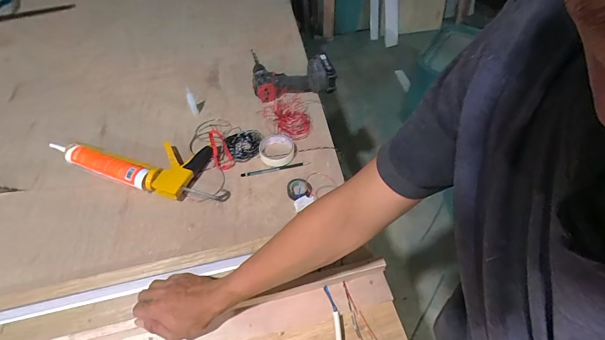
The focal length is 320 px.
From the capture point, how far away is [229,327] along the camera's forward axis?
523 millimetres

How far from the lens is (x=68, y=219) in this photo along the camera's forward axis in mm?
694

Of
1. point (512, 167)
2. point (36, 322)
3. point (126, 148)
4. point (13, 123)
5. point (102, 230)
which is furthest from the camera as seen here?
point (13, 123)

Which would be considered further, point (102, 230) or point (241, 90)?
point (241, 90)

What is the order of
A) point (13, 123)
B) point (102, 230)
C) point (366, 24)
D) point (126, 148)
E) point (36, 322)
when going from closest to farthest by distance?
1. point (36, 322)
2. point (102, 230)
3. point (126, 148)
4. point (13, 123)
5. point (366, 24)

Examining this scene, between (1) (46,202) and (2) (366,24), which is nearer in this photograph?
(1) (46,202)

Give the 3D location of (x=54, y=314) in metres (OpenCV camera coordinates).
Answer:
(-0.432, 0.252, 0.550)

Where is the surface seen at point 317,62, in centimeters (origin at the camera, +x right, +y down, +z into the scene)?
(4.3, -30.4, 89.6)

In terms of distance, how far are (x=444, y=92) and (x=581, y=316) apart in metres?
0.188

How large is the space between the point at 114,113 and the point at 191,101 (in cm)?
21.3

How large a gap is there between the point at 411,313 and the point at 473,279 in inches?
51.37

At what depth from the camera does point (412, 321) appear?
1428mm

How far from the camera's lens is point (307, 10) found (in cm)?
198.0

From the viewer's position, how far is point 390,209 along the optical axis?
0.349 m

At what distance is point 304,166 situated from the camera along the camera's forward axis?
30.53 inches

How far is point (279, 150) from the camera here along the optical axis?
0.808 metres

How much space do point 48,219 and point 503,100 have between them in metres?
0.865

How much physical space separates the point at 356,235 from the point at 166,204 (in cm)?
50.9

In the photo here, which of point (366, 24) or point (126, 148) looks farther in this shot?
point (366, 24)

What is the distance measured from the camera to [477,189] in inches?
11.07

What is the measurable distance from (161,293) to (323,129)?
1.827 ft

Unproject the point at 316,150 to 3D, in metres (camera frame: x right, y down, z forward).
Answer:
(0.037, -0.051, 0.813)

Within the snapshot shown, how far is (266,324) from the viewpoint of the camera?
52.5cm
